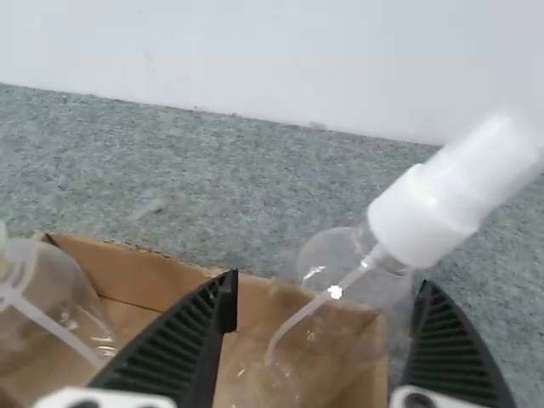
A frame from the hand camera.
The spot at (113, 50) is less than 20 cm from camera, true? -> no
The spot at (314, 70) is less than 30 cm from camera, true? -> yes
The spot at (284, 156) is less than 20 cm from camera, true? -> no
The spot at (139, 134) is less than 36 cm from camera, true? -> yes
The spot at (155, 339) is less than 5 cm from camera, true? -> no
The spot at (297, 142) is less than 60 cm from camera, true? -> yes
